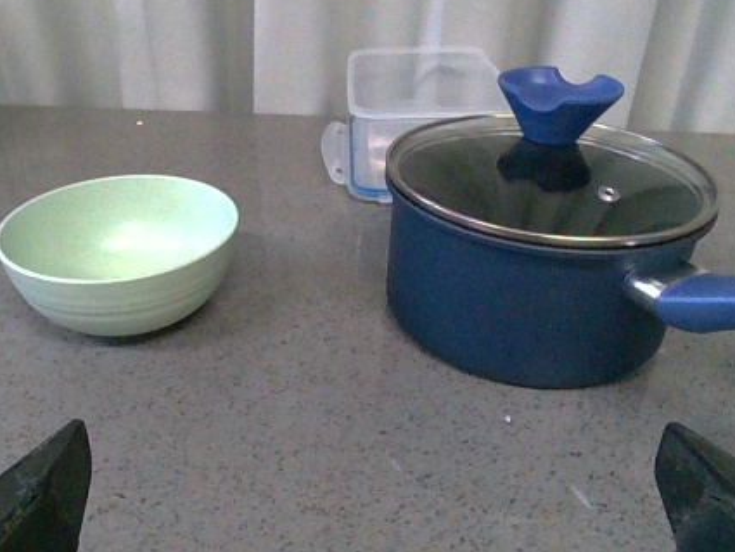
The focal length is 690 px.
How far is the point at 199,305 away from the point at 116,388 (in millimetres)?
84

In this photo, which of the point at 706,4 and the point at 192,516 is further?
the point at 706,4

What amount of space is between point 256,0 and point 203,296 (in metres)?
0.425

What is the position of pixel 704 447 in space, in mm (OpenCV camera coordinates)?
(45, 23, 96)

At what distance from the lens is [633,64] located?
2.317ft

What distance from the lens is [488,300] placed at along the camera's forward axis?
0.336 meters

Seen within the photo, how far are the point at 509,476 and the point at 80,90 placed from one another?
26.24 inches

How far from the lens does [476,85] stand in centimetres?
72.1

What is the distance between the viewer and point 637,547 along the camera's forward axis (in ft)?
0.909

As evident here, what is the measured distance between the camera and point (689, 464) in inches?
3.82

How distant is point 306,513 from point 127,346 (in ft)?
0.502

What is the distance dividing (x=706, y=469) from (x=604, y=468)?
0.236 meters

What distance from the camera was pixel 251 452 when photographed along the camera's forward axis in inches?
12.13

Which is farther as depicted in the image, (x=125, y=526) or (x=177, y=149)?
(x=177, y=149)

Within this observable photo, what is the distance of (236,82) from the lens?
0.751 metres

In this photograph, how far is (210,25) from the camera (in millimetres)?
705

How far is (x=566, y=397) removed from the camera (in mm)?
355

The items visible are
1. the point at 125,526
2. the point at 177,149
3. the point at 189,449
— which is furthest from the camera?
the point at 177,149

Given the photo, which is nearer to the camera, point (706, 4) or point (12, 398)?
point (12, 398)

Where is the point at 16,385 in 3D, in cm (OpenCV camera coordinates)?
(-18.0, 5.6, 33.7)

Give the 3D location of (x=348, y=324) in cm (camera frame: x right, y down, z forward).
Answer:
(-1.2, 2.8, 40.2)

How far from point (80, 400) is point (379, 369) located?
0.154m

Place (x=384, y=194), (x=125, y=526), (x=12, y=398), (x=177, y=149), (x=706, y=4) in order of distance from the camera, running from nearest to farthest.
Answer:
(x=125, y=526), (x=12, y=398), (x=384, y=194), (x=177, y=149), (x=706, y=4)
